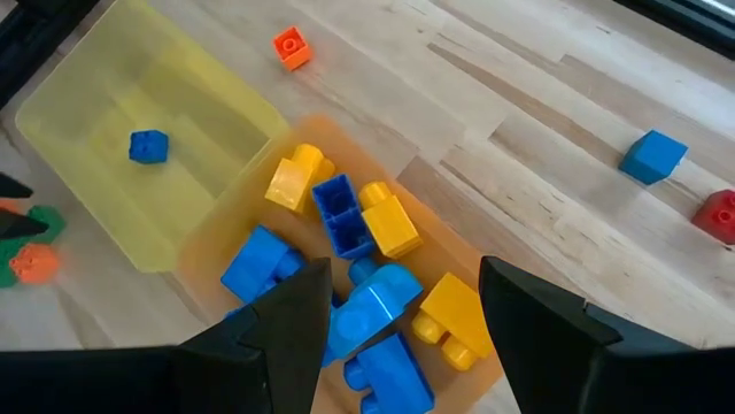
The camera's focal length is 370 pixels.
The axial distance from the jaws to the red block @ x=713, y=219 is 17.8 centimetres.
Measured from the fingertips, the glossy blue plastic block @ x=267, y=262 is 25.6 centimetres away.
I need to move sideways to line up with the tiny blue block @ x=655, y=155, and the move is 21.4 centimetres to the right.
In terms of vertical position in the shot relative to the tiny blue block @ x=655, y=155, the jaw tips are further down.
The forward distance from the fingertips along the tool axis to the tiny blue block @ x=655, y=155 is 19.8 centimetres.
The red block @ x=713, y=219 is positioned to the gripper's right.
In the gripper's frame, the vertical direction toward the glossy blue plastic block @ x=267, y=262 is down.
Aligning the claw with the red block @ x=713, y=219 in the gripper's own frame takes 25.9 centimetres to the right and 5.6 centimetres down.
